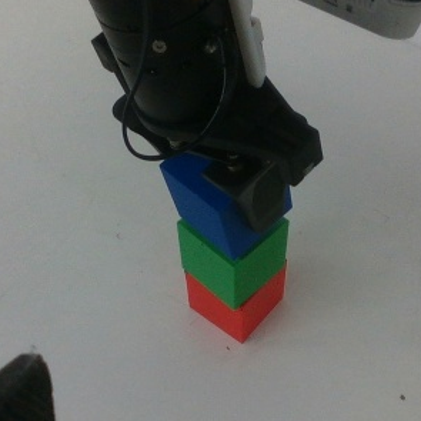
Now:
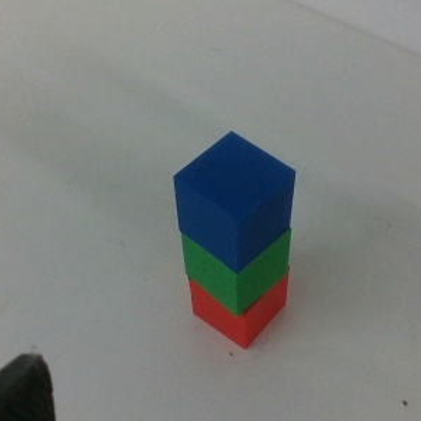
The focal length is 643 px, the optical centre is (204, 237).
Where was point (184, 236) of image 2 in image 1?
[181, 228]
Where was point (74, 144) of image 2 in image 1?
[70, 136]
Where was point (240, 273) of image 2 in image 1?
[237, 266]
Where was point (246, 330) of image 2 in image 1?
[242, 324]
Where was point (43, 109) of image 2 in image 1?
[38, 99]
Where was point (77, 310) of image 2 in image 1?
[73, 303]
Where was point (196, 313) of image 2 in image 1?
[192, 306]
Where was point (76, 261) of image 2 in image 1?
[71, 254]
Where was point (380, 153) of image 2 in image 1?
[379, 145]
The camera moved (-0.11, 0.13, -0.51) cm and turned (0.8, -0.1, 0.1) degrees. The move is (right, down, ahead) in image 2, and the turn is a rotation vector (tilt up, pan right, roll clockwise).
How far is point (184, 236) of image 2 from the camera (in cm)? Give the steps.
Same point in image 1: (181, 228)
Lens distortion: small
With the camera's turn undone = (181, 228) rotated by (-0.8, 0.1, -0.1) degrees = (182, 237)
Parallax in x = 182 − 184 = -2 px, too small to triangulate
Estimated depth ≈ 39.4 cm
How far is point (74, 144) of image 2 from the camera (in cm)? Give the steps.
Same point in image 1: (70, 136)
Lens distortion: small
With the camera's turn undone = (70, 136) rotated by (-0.8, 0.1, -0.1) degrees = (71, 145)
Parallax in x = 71 − 74 = -3 px, too small to triangulate
Estimated depth ≈ 58.3 cm
